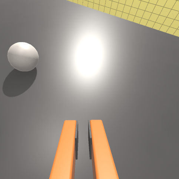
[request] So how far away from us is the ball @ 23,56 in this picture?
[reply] Roughly 20.9 cm.
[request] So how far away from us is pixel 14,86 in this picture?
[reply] Roughly 22.7 cm.
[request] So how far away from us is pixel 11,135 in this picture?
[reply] Roughly 18.1 cm.
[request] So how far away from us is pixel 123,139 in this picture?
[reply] Roughly 19.5 cm.
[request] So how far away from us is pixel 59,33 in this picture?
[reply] Roughly 32.8 cm.
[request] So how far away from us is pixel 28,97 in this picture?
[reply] Roughly 21.8 cm.
